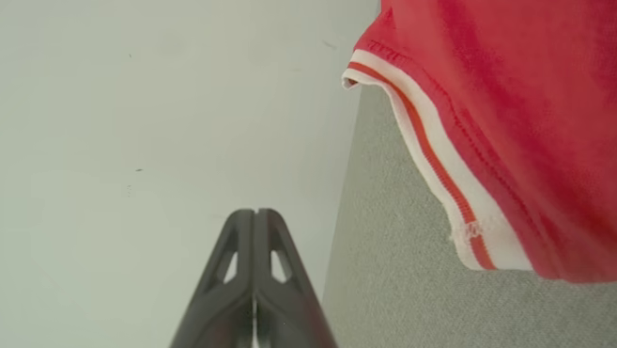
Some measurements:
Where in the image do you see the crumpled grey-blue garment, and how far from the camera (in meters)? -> Not found.
need distance the spot at (208, 70) to the spot at (363, 251)
A rough figure will do. -> 0.31 meters.
Give a pixel on the garment, and its distance along the optical axis in meters. -> (573, 44), 0.10 meters
Give the depth of the spot at (318, 55) relative to the camera. A rough figure will do. -> 0.56 meters.
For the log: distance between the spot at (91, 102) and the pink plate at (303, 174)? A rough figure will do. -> Not found.
